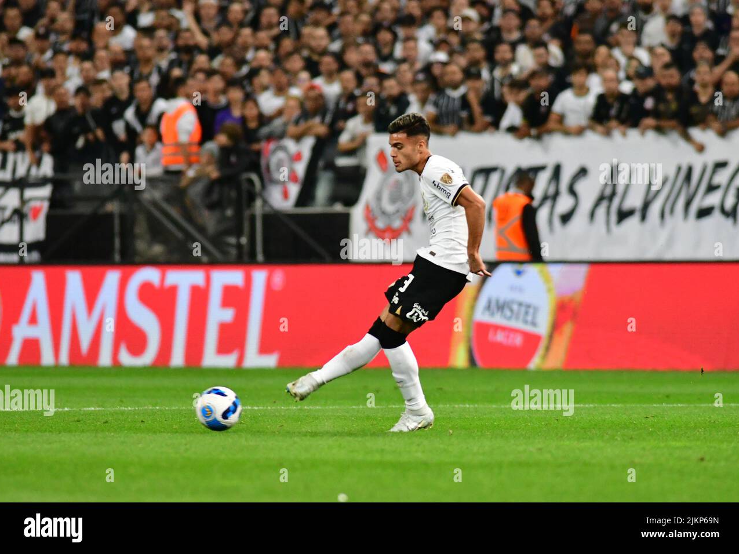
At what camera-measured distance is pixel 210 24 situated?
22989 millimetres

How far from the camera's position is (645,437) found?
31.5ft

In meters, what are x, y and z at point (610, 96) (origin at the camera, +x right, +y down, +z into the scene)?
(3.33, -2.49, 18.14)

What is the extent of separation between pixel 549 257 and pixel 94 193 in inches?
249

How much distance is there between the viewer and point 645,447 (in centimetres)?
891

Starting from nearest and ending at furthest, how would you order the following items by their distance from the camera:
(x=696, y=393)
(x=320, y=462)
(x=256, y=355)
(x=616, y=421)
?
(x=320, y=462) < (x=616, y=421) < (x=696, y=393) < (x=256, y=355)

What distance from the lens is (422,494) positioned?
6.96 m

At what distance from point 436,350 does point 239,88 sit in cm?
533

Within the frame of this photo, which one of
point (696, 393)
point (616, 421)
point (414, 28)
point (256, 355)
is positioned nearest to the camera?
point (616, 421)

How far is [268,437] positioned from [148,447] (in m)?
1.02

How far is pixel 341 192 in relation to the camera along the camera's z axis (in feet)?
59.2

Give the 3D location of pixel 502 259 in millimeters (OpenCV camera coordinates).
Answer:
(1787, -229, 17607)

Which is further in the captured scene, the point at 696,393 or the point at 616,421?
the point at 696,393

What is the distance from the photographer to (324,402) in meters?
13.2

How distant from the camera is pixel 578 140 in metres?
17.7

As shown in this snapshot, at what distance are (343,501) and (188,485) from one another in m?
1.03

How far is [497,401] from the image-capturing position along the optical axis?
13076mm

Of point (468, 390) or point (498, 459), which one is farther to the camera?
point (468, 390)

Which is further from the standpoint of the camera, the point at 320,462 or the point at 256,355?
the point at 256,355

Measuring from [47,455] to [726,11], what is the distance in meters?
14.2

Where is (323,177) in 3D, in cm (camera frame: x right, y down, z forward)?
(-64, -137, 1817)

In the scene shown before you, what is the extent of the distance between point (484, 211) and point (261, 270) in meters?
8.51

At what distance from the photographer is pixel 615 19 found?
2001cm
